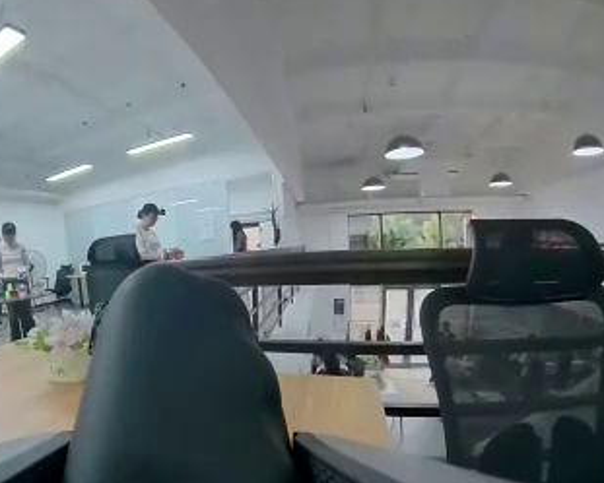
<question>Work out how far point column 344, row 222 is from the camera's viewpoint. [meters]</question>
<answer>It's about 6.572 m away.</answer>
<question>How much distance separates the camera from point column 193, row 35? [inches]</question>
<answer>Approximately 53.9 in.</answer>
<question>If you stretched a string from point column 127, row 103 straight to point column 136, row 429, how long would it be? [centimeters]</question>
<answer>Roughly 474.2 cm in a straight line.</answer>
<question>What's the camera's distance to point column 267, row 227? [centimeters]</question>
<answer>That's 482.4 cm.</answer>
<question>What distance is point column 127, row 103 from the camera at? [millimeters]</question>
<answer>That's 3597 mm.</answer>
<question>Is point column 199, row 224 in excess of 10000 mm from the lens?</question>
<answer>nope</answer>
